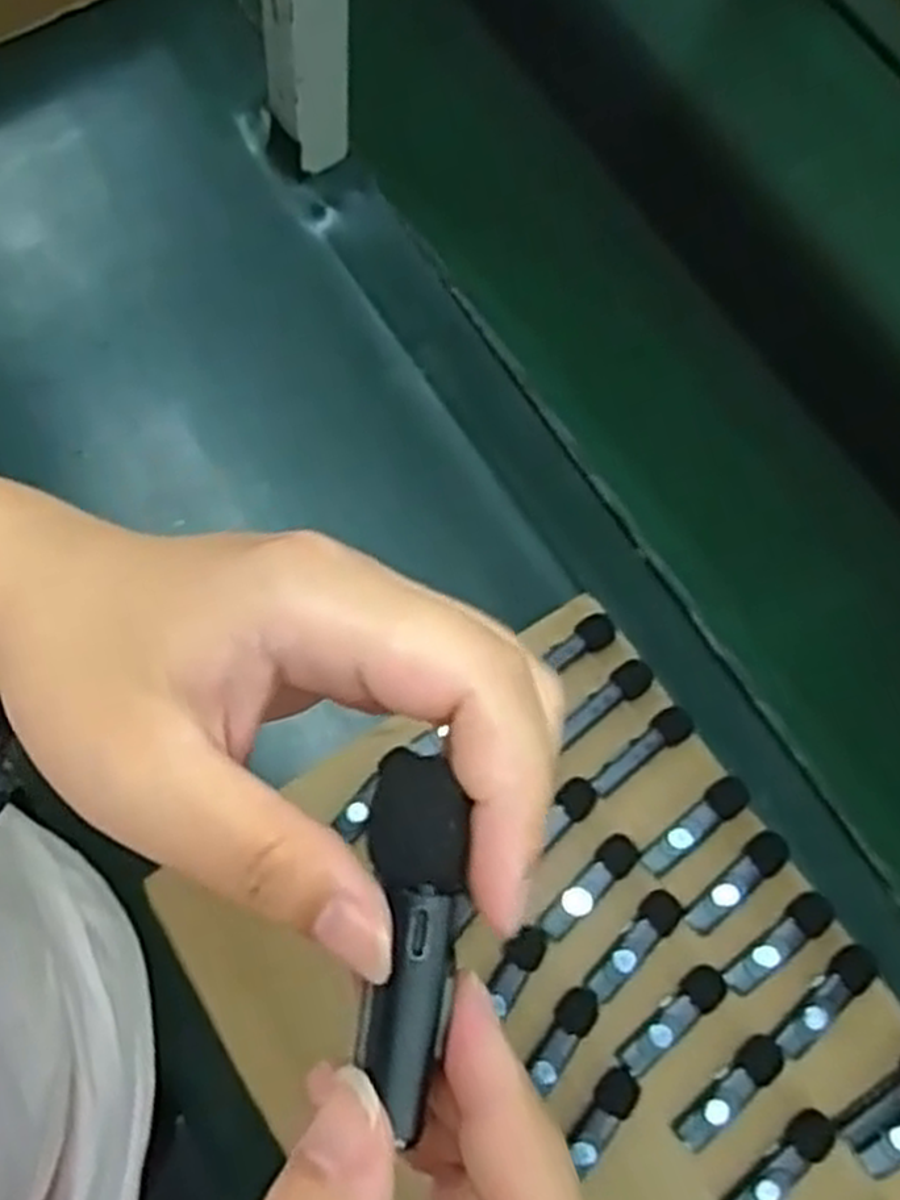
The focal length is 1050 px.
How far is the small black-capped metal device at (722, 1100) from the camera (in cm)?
50.6
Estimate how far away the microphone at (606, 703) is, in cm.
57.0
